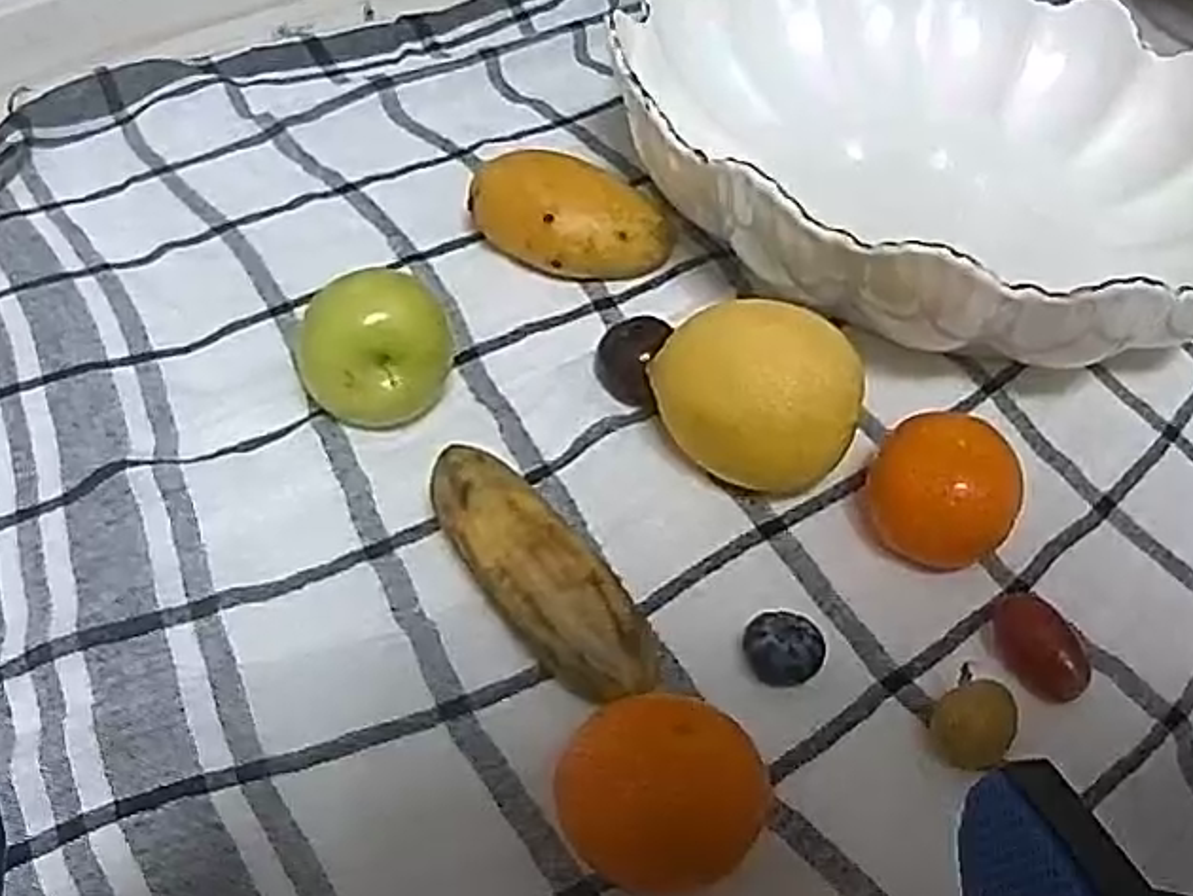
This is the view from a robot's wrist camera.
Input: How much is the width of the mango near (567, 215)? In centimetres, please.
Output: The mango near (567, 215) is roughly 4.6 centimetres across.
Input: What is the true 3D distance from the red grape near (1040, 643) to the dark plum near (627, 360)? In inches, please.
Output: Measured in 3D, the distance from the red grape near (1040, 643) to the dark plum near (627, 360) is 6.1 inches.
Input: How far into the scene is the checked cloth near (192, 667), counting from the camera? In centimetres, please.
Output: The range from the camera to the checked cloth near (192, 667) is 30.1 centimetres.
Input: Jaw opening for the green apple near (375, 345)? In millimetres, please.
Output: A grasp on the green apple near (375, 345) requires a jaw opening of about 48 millimetres.
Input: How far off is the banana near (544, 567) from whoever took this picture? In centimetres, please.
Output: Measured from the camera, the banana near (544, 567) is 29.5 centimetres away.
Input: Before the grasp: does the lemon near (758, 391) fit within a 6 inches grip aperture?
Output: Yes.
